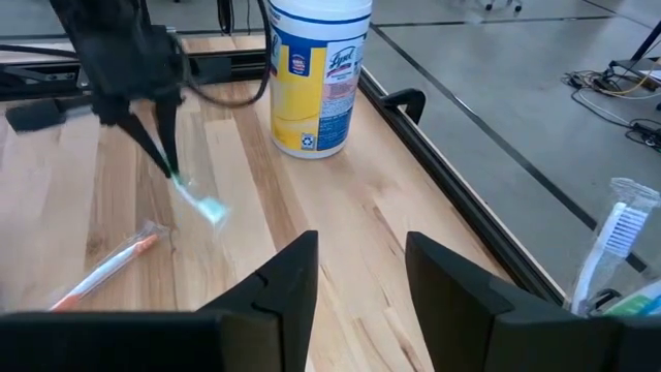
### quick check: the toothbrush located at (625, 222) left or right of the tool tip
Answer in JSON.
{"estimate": "right"}

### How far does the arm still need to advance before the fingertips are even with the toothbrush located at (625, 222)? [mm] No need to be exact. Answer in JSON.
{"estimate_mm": 80}

